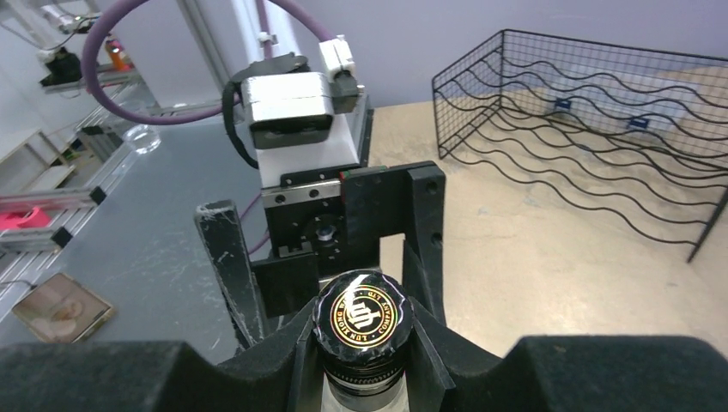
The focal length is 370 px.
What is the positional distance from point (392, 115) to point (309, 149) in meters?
0.596

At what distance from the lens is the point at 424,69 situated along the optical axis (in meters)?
0.780

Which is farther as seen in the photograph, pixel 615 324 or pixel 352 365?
pixel 615 324

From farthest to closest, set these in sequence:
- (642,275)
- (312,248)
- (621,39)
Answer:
1. (621,39)
2. (642,275)
3. (312,248)

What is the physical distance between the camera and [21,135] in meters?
2.183

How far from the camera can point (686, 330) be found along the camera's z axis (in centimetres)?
38.0

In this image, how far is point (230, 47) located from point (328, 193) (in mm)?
733

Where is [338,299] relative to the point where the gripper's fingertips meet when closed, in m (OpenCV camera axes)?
(-0.006, -0.012, -0.045)

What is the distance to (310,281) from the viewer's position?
24.5cm

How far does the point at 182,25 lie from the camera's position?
81.9cm

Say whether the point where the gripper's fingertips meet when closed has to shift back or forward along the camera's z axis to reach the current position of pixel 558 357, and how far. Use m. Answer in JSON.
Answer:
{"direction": "back", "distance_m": 0.113}

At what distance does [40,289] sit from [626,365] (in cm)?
77.1

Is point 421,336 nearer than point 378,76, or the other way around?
point 421,336

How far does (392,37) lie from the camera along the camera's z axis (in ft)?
2.431

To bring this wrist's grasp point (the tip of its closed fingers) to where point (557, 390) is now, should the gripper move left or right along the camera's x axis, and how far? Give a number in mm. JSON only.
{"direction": "right", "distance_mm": 18}

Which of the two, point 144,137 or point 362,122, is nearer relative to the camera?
point 362,122

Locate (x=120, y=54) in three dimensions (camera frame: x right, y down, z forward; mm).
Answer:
(-894, -558, 1317)

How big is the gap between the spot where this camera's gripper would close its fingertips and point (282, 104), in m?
0.103

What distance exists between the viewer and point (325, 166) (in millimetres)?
227

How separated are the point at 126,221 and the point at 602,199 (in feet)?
2.592

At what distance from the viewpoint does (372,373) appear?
92 millimetres

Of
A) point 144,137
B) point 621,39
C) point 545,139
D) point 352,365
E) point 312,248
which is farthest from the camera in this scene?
point 144,137

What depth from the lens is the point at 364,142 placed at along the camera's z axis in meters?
0.729

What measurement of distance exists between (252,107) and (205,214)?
61 millimetres

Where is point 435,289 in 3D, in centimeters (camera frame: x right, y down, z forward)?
(3.9, 4.7, 22.4)

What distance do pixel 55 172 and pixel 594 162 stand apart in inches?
114.74

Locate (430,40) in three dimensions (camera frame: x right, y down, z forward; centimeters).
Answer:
(11.9, -33.8, 73.8)
